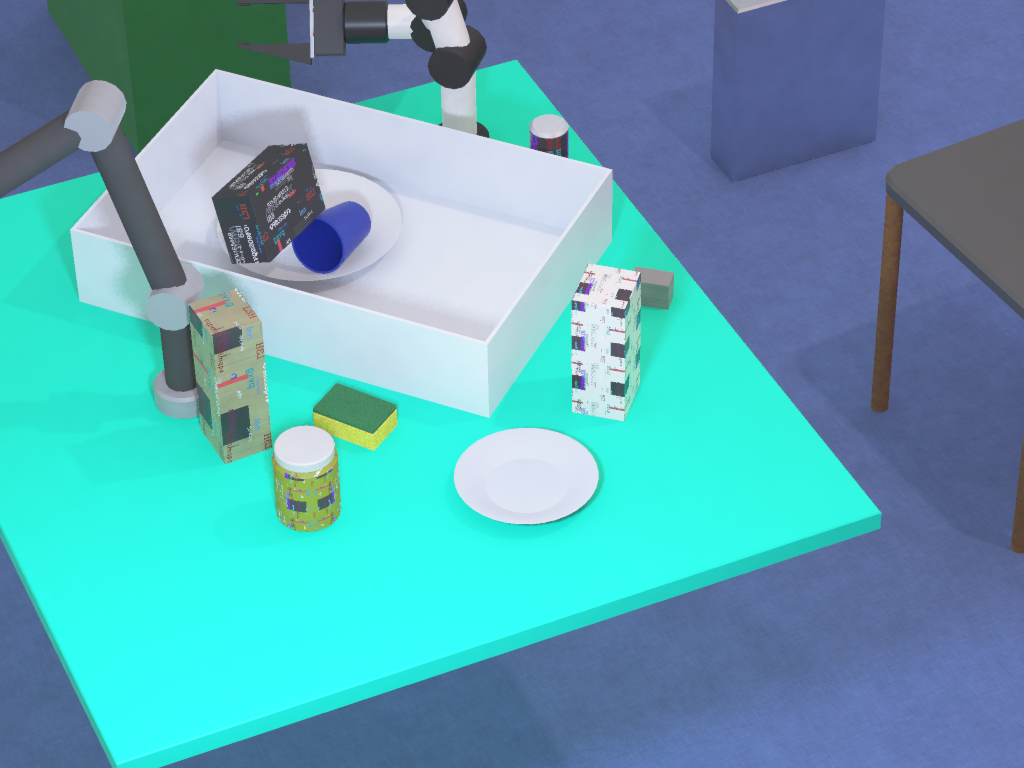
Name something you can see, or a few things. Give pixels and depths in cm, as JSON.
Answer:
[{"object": "box", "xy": [268, 203], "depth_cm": 414.7}, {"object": "cup", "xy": [332, 237], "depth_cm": 434.8}]

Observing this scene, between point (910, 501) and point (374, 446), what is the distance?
1.237m

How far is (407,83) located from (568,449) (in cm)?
197.3

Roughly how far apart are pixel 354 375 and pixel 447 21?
53.9 cm

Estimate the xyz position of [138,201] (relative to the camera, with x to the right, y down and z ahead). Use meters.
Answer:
(-0.453, -0.221, 3.900)

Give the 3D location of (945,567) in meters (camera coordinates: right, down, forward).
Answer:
(0.656, 0.278, 4.869)

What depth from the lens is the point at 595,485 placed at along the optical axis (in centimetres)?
395.5

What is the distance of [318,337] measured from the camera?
13.547 feet

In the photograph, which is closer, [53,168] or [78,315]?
[78,315]

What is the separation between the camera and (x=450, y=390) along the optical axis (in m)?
4.086

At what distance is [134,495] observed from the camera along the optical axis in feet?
13.073

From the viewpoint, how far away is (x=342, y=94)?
19.170 ft

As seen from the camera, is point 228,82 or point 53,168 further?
point 53,168

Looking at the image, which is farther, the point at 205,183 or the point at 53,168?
the point at 53,168

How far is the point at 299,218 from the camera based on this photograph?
421.3cm

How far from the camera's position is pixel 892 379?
5.207 m

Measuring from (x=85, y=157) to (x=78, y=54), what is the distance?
0.986ft

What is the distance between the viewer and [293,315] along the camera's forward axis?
412.4cm
